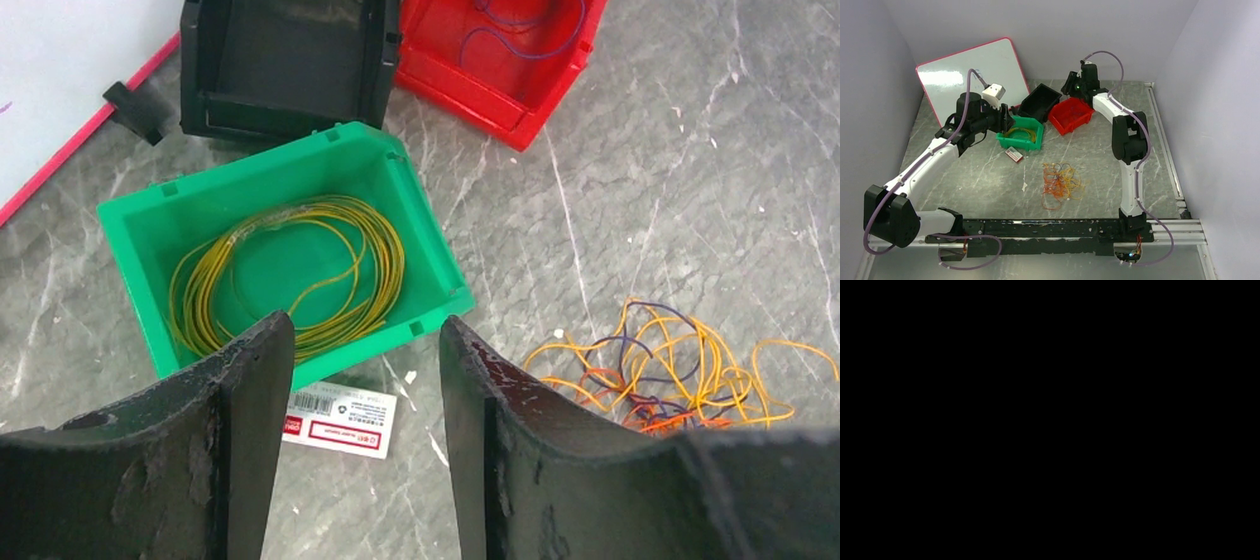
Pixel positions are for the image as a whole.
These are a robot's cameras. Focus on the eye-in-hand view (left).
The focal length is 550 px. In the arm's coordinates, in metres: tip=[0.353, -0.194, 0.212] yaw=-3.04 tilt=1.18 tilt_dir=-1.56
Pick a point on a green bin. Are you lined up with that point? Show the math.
Green bin: at (138, 250)
Where the gripper would land if lowered vertically: (320, 365)
Offset right in the picture ≈ -0.091 m
Offset up in the picture ≈ 0.052 m
Picture right, in the arm's axes = (cos(yaw), sin(yaw)) = (cos(-3.04), sin(-3.04)) = (-0.995, -0.101)
Picture up, in the arm's axes = (-sin(yaw), cos(yaw)) = (0.101, -0.995)
Move = offset right · picture right + offset up · picture up = -0.091 · (-0.995, -0.101) + 0.052 · (0.101, -0.995) = (0.096, -0.043) m
Goal = tip + move = (0.353, -0.194) + (0.096, -0.043) = (0.449, -0.237) m
Length of the move = √(0.096² + (-0.043)²) = 0.105 m
Lined up (within 0.02 m)? 0.105 ≥ 0.02, so no
